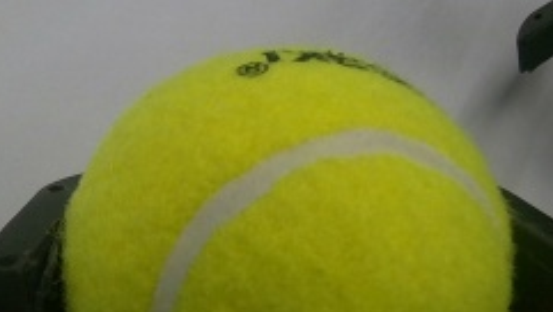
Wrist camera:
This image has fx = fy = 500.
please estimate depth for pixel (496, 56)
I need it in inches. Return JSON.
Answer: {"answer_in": 10.3}
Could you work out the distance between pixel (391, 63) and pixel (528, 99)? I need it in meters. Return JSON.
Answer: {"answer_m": 0.075}
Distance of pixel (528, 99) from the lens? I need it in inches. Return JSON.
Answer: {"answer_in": 10.2}
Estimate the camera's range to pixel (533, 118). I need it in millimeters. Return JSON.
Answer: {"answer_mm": 254}
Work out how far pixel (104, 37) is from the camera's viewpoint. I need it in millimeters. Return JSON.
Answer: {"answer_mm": 185}
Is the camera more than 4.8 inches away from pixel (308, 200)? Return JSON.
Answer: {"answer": false}
